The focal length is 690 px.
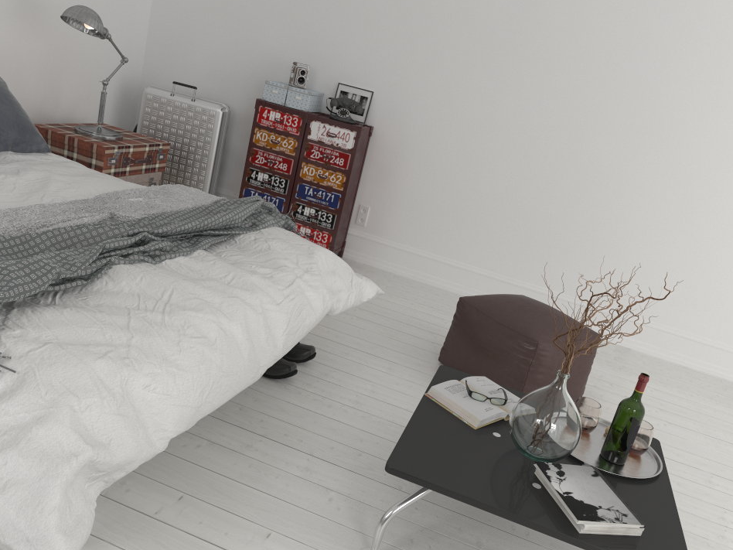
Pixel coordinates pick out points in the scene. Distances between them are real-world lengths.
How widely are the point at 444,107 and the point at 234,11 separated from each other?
162cm

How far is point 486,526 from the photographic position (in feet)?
7.35

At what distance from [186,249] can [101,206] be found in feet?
1.34

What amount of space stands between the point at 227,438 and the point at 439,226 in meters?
2.64

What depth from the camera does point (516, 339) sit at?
3048 millimetres

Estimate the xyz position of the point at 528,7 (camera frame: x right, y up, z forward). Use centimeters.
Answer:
(99, 164, 420)

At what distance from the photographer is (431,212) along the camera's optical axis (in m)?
4.64

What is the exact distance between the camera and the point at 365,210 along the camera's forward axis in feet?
15.7

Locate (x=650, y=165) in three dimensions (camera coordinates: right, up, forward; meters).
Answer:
(1.73, 0.67, 4.19)

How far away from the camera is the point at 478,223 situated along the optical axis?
457cm

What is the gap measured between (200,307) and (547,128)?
2.97 m

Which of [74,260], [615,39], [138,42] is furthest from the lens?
[138,42]

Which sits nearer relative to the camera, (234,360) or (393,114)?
(234,360)

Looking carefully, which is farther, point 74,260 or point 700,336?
point 700,336

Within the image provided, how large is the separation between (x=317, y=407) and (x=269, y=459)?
44cm

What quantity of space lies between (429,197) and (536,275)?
34.5 inches

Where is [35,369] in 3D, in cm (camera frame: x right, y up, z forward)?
(-72, -21, 150)

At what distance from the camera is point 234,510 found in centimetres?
202

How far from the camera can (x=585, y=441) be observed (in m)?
2.28

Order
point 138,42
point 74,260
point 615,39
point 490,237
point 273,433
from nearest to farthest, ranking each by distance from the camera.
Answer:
point 74,260 < point 273,433 < point 615,39 < point 490,237 < point 138,42

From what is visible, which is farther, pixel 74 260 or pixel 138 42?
pixel 138 42

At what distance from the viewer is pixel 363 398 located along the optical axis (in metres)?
2.89

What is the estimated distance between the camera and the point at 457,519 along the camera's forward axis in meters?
2.24
